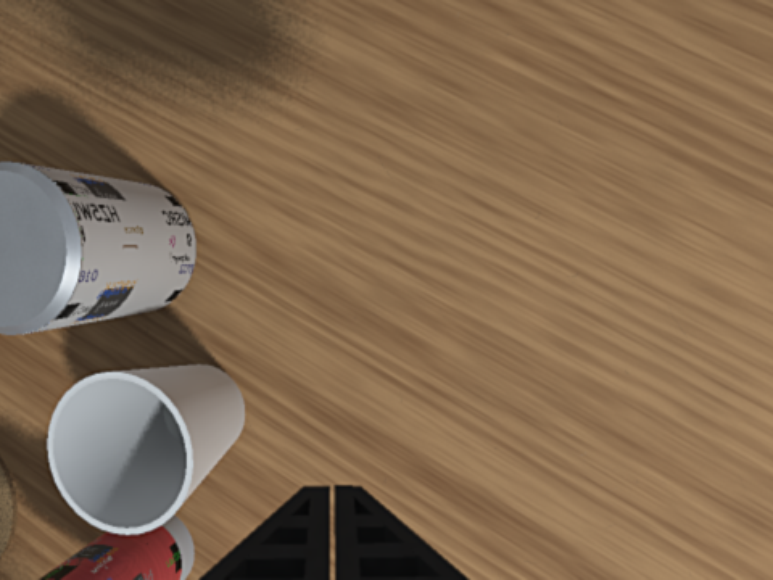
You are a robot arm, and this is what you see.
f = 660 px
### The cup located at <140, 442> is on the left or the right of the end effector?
left

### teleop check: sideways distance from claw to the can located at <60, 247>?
left 11.1 cm

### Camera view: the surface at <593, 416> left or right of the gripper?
right

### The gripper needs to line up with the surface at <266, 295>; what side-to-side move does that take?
left 3.6 cm

